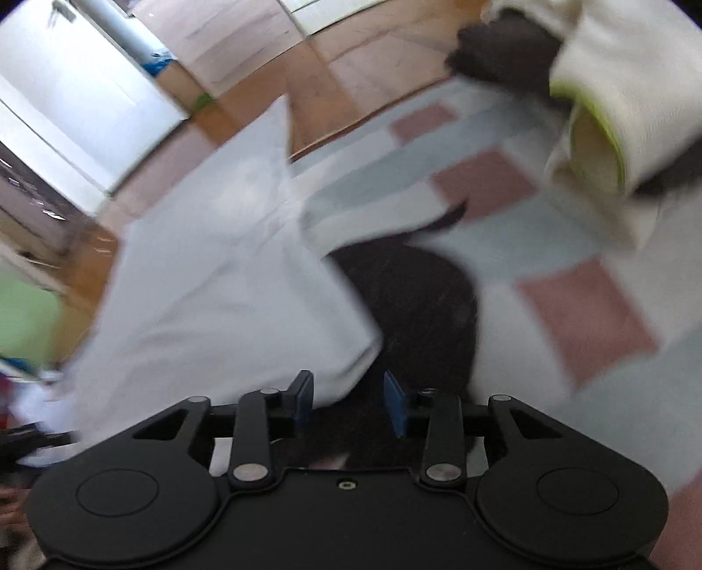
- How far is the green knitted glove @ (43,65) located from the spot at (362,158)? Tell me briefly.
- I can't answer that: there isn't a green knitted glove in the photo.
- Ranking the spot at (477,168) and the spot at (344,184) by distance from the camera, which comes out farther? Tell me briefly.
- That would be the spot at (344,184).
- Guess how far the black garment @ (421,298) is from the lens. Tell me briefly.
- That's 0.20m.
